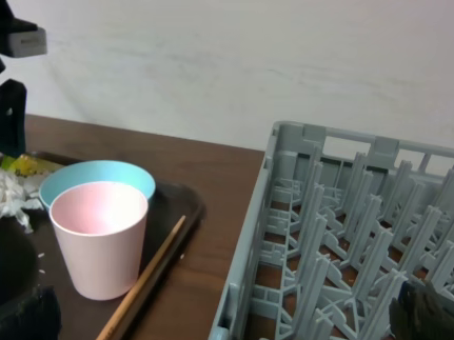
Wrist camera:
(1) For someone looking through this camera's viewfinder, is the white tissue at (2,191) on their left or right?
Solution: left
(2) On the horizontal interval spanning the centers of the white tissue at (2,191) and the cup at (100,208), which end, left or right, is the cup at (100,208) at?
Solution: right
